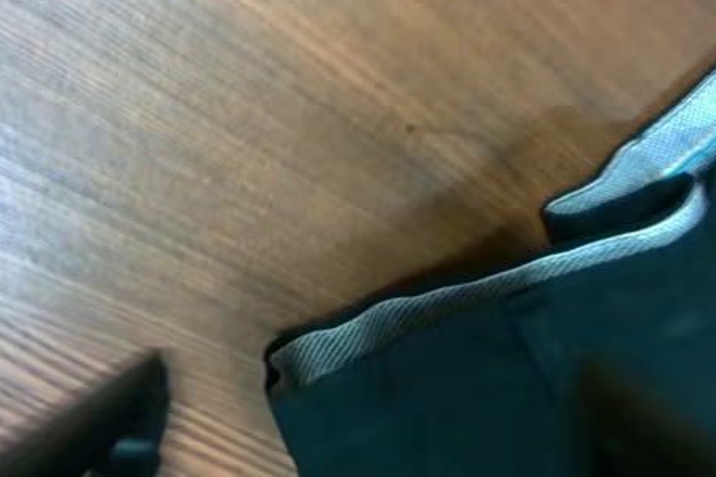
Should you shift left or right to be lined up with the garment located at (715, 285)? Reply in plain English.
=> The garment located at (715, 285) is positioned to the gripper's right.
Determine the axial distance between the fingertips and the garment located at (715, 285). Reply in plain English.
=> Along where the gripper points, the separation between its tips and the garment located at (715, 285) is 9.5 centimeters.
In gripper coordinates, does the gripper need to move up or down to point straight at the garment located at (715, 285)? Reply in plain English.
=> For pointing at the garment located at (715, 285), the required vertical shift in the gripper frame is down.
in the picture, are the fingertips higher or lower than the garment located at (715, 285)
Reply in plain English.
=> In the picture, the fingertips appear lower than the garment located at (715, 285).
